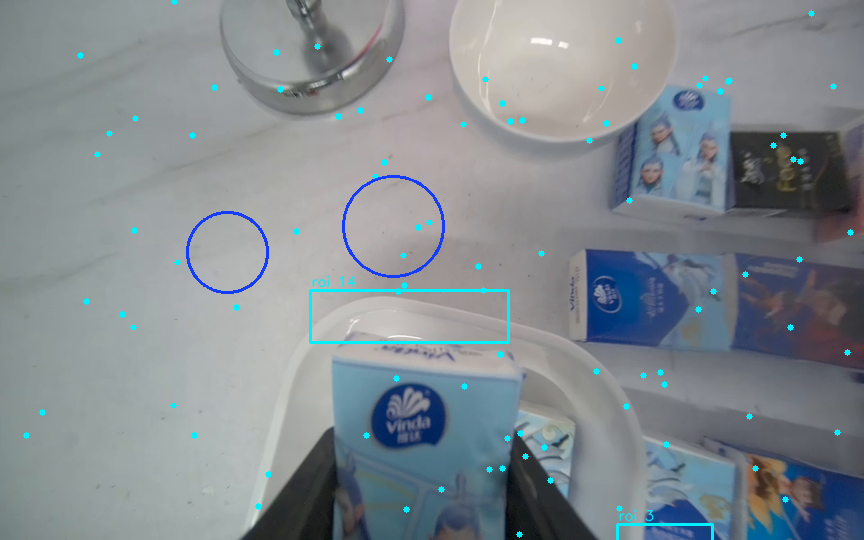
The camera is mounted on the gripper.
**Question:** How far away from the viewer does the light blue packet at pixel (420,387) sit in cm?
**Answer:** 7.1

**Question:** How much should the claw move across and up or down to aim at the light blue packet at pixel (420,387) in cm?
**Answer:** 0.1 to the left / 3.3 up

